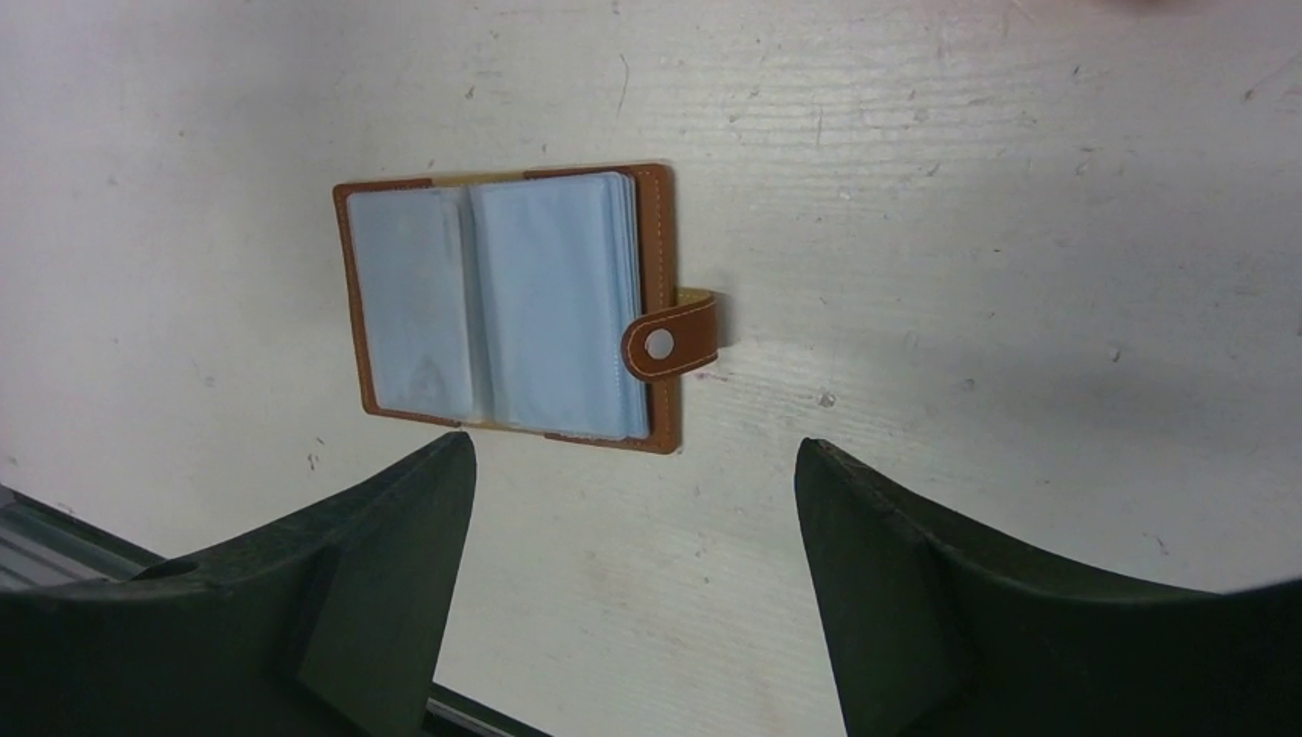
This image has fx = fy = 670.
A grasp on the card holder requires a jaw opening of about 3.9 in.
The card holder sits 10.0 in from the camera.
